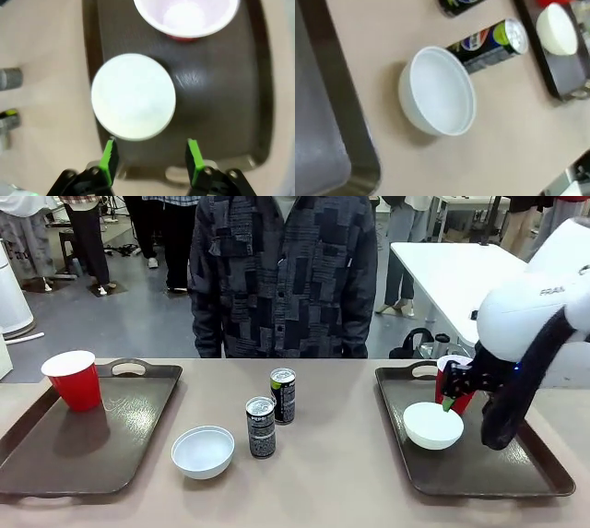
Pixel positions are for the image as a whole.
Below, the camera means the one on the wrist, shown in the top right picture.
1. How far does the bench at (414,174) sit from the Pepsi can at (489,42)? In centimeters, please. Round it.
19 centimeters
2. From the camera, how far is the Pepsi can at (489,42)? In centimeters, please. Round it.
51 centimeters
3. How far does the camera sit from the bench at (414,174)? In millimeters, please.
493 millimeters
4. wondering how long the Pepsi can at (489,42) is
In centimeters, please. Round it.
10 centimeters
